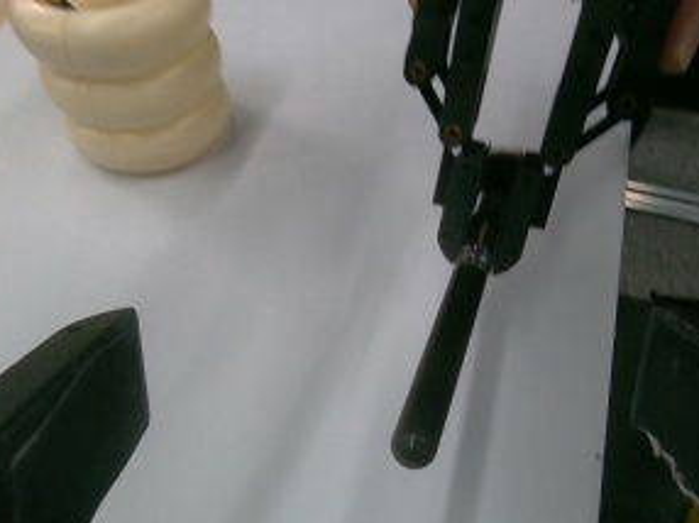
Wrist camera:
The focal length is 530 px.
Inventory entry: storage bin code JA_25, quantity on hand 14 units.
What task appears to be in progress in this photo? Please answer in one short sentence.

A gripper appears to be holding a dark, rod-like object above a white surface.

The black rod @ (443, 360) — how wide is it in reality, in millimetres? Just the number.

11

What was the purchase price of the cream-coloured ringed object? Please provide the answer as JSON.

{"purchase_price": null, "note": "The price cannot be determined from the photo."}

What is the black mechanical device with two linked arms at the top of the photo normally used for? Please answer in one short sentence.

It is normally used for gripping and holding objects.

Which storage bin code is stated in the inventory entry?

The bin code is JA_25.

